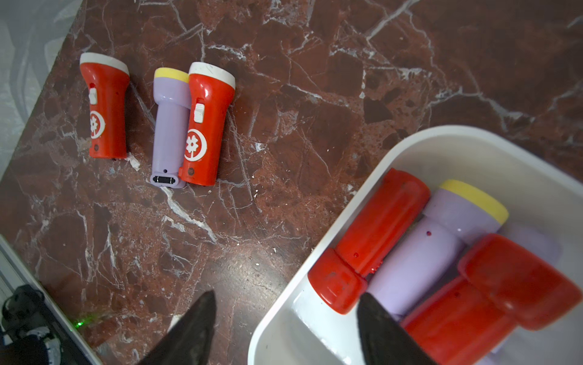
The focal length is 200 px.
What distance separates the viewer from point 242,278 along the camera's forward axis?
0.234 m

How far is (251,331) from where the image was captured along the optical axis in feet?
0.749

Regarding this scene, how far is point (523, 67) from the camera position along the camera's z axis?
179 millimetres

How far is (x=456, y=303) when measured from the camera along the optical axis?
131mm

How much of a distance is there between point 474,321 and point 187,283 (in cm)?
26.9

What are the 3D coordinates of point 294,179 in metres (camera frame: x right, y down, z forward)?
(0.011, -0.004, 0.224)

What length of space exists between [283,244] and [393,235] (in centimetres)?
10.9

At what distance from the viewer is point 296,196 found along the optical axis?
22.3cm

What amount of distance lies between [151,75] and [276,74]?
7.02 inches

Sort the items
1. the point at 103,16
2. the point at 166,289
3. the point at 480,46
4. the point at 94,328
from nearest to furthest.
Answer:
the point at 480,46 < the point at 166,289 < the point at 94,328 < the point at 103,16

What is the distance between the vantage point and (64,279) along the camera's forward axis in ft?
0.986

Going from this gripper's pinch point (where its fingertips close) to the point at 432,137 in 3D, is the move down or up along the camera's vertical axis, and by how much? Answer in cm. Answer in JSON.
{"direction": "up", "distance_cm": 8.0}

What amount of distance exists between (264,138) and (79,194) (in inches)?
11.55

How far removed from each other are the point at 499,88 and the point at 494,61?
0.078ft

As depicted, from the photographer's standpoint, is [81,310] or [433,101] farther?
[81,310]

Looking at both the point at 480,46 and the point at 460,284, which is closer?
the point at 460,284

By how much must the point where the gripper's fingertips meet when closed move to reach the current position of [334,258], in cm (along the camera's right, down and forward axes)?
(4.2, 0.8, 7.8)

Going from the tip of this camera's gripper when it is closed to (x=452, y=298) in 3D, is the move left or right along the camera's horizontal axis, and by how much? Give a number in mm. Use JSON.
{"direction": "right", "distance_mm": 110}

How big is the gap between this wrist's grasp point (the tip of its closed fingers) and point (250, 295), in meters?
0.156

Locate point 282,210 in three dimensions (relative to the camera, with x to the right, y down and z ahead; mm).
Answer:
(-2, 27, 226)

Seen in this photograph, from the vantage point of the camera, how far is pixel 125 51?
0.957 ft

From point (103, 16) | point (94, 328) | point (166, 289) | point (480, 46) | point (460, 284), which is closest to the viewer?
point (460, 284)

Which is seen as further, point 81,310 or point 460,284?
point 81,310

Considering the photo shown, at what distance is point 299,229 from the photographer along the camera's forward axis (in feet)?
0.724

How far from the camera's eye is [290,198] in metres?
0.224

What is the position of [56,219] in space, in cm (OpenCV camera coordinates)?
(-34.6, 5.0, 31.0)

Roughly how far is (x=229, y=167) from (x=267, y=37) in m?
0.148
